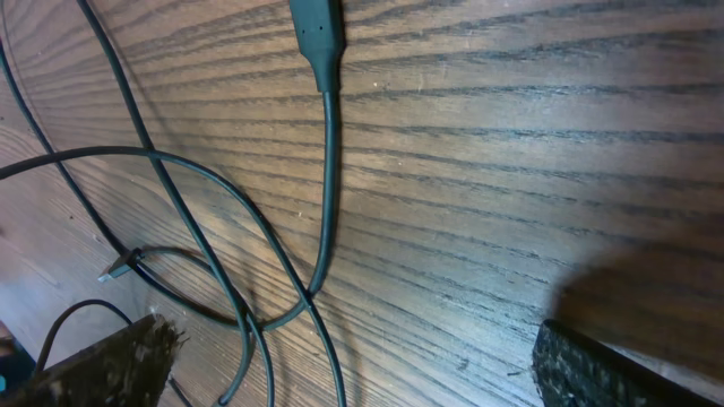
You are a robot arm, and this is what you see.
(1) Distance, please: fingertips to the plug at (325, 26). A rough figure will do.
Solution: about 9 centimeters
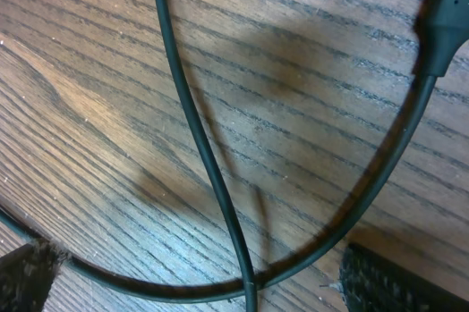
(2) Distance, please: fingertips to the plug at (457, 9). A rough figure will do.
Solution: about 10 centimeters
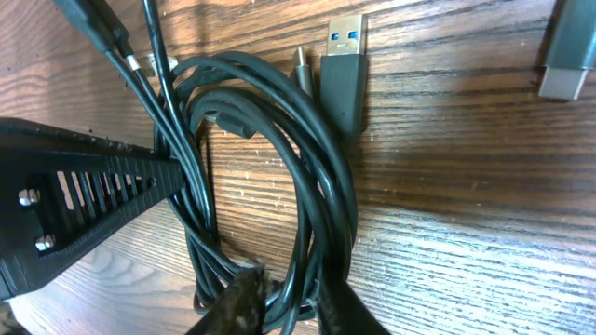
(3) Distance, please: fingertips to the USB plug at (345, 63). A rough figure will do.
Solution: about 7 centimeters
